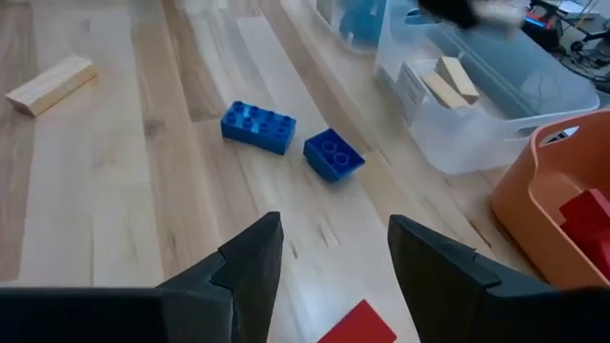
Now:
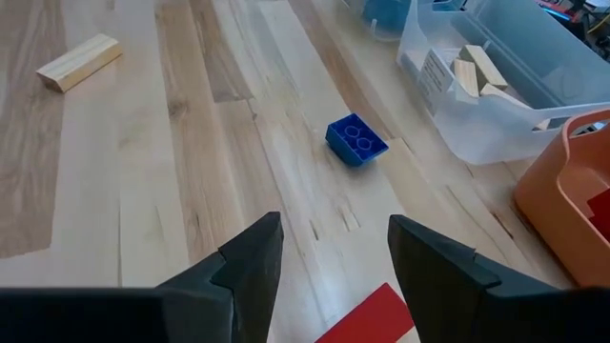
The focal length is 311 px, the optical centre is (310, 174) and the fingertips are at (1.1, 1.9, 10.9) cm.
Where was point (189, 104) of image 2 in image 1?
[165, 124]
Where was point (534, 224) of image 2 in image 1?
[510, 232]
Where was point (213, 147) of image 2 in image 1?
[189, 167]
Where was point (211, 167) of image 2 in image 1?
[187, 187]
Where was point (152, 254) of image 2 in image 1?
[127, 278]
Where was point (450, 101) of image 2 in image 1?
[425, 113]
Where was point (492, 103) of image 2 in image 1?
[464, 115]
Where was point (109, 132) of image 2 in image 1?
[82, 156]
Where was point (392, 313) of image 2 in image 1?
[371, 328]
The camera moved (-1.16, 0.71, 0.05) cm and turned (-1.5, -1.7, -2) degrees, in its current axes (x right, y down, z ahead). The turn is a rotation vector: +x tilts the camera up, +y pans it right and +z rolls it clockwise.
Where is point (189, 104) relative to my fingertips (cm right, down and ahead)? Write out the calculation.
In image 1: (165, 124)
Lens distortion: small
With the camera's turn undone = (165, 124) rotated by (1.5, 1.7, 2) degrees = (177, 111)
Disparity in x = 177 − 189 = -12 px
Pixels from centre = 177 − 310 = -133 px
Depth = (focal length × move right − pixels from centre × move ahead) / disparity = (311 × (-1.16) − (-133) × 0.05) / (-12) = (-360.76 − (-6.65)) / (-12) = -354.11 / (-12) = 29.5 cm
Right of the camera = (x − centre x) × depth / focal length = (189 − 310) × 29.5 / 311 = -11.5 cm
Down from the camera = (y − centre y) × depth / focal length = (104 − 174) × 29.5 / 311 = -6.6 cm
From the fingertips = (right, down, depth) − fingertips = (-11.5, -6.6, 29.5) − (1.1, 1.9, 10.9) = (-12.6, -8.5, 18.6) cm
Would closing now pinch that exact spot? no
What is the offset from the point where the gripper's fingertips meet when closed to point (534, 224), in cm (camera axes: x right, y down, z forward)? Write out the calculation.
In image 1: (510, 232)
Lens distortion: small
With the camera's turn undone = (510, 232) rotated by (1.5, 1.7, 2) degrees = (520, 232)
Disparity in x = 520 − 534 = -14 px
Pixels from centre = 520 − 310 = 210 px
Depth = (focal length × move right − pixels from centre × move ahead) / disparity = (311 × (-1.16) − 210 × 0.05) / (-14) = (-360.76 − 10.5) / (-14) = -371.26 / (-14) = 26.5 cm
Right of the camera ≈ 19.3 cm
Down from the camera ≈ 4.3 cm
From the fingertips = (right, down, depth) − fingertips = (19.3, 4.3, 26.5) − (1.1, 1.9, 10.9) = (18.2, 2.4, 15.6) cm
Would closing now pinch that exact spot? no
